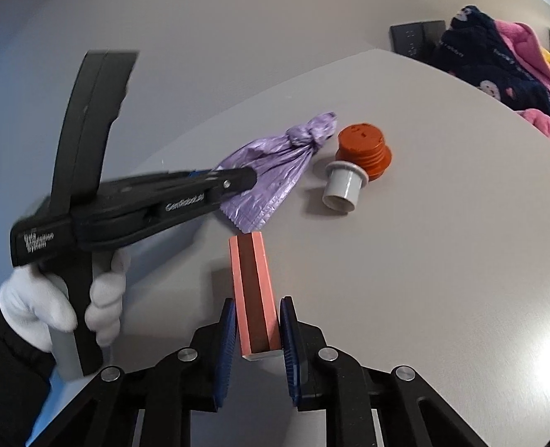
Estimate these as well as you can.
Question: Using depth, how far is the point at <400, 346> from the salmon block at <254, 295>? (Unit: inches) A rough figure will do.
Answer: 3 inches.

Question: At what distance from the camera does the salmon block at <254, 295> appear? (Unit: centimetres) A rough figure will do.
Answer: 12 centimetres.

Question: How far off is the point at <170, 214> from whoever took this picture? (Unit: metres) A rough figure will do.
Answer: 0.12 metres.

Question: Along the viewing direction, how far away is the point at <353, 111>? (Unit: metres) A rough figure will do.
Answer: 0.25 metres.

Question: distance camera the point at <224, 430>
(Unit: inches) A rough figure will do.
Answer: 5 inches.

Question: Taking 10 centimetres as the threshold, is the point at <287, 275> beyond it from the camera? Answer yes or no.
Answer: Yes.

